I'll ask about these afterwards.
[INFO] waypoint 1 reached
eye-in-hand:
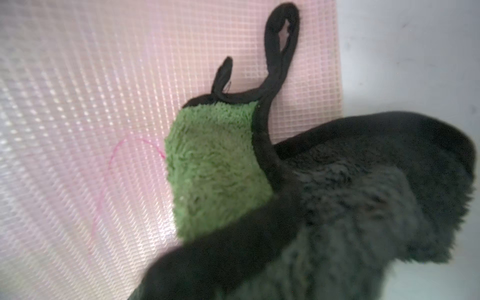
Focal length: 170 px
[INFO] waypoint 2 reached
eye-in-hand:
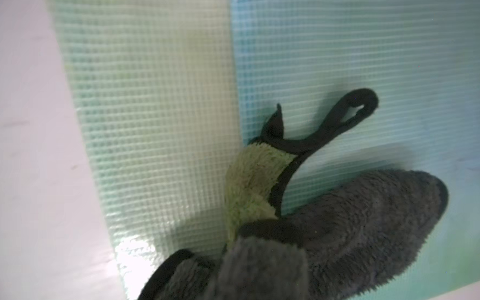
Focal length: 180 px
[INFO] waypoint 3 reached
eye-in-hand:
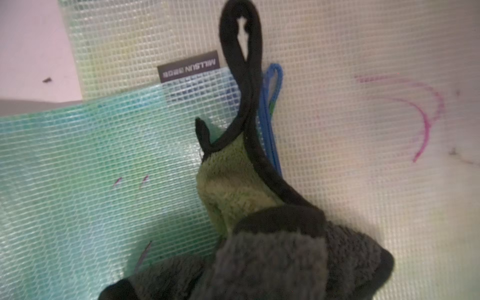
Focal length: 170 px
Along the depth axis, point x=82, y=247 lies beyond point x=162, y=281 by 2.4 cm.
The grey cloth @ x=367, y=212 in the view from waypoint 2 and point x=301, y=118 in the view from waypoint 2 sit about 5.9 cm from each other.
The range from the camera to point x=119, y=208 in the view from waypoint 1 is 10.5 cm.
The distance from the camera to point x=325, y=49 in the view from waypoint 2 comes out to 9.8 cm.
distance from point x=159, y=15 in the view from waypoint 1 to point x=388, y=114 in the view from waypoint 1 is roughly 13.4 cm
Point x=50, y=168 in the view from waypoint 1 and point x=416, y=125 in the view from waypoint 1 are 21.4 cm apart.
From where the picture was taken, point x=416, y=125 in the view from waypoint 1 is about 9.2 cm away.
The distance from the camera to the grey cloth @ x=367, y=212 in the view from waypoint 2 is 9.7 cm.
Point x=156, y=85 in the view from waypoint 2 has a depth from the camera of 8.9 cm.
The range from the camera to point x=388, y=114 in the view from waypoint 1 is 9.3 cm.
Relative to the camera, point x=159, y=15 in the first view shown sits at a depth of 8.9 cm.
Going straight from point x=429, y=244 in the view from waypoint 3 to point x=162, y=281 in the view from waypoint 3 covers 17.3 cm.
